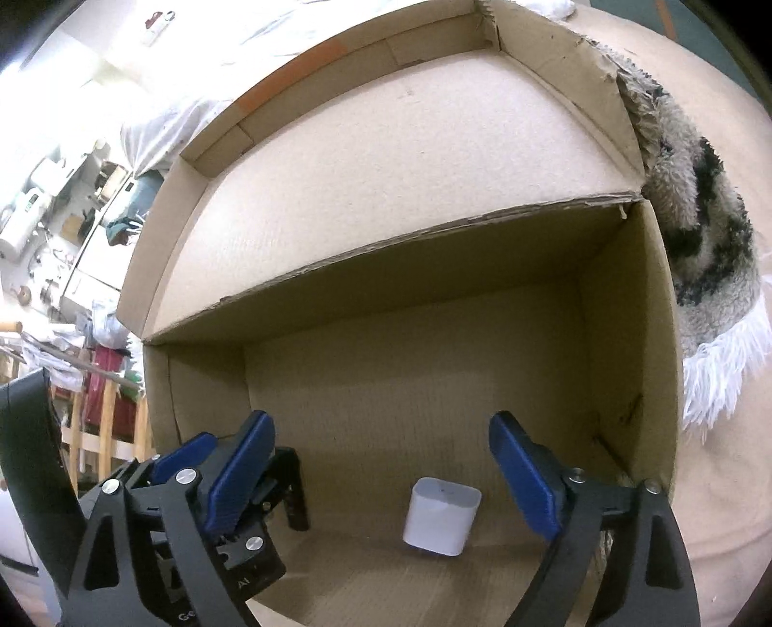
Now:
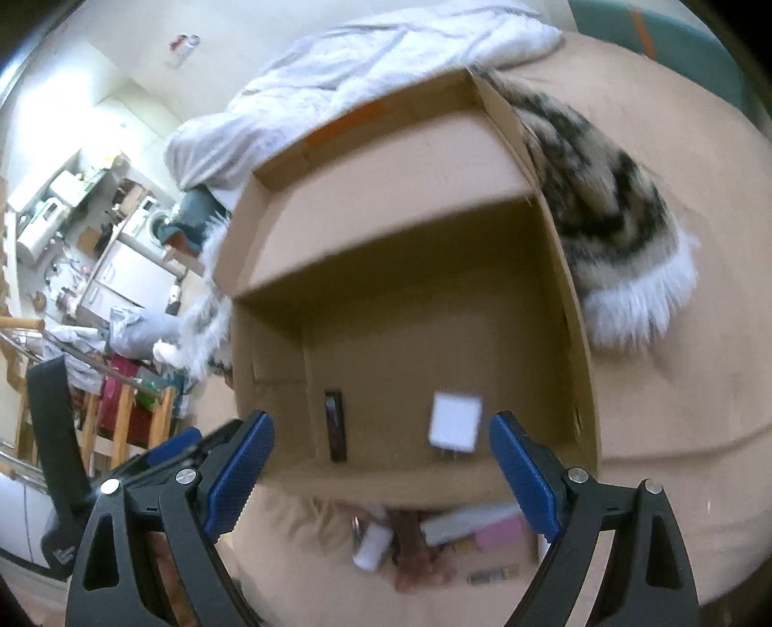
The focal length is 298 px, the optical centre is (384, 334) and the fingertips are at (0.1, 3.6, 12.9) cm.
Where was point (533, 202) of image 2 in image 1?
[631, 210]
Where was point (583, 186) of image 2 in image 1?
[660, 182]
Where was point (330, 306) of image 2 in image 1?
[276, 336]
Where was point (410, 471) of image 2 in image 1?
[390, 551]
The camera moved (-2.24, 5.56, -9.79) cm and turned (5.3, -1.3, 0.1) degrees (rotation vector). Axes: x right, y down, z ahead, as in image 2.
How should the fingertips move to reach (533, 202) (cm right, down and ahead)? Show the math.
In image 1: (631, 210)
Lens distortion: too large to triangulate
Estimated depth ≈ 16.1 cm
Right of the camera ≈ 9.7 cm
Down from the camera ≈ -8.5 cm
Offset = (right, down, depth) − fingertips = (9.7, -8.5, 16.1) − (0.1, 3.6, 12.9) = (9.6, -12.1, 3.2) cm
If I closed now, would that point be between the fingertips? no
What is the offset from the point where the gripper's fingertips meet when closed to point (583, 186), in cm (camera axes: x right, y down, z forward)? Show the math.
In image 1: (660, 182)
Lens distortion: too large to triangulate
Estimated depth ≈ 19.8 cm
Right of the camera ≈ 17.8 cm
Down from the camera ≈ -13.3 cm
Offset = (right, down, depth) − fingertips = (17.8, -13.3, 19.8) − (0.1, 3.6, 12.9) = (17.7, -16.9, 6.9) cm
If I closed now, would that point be between the fingertips? no
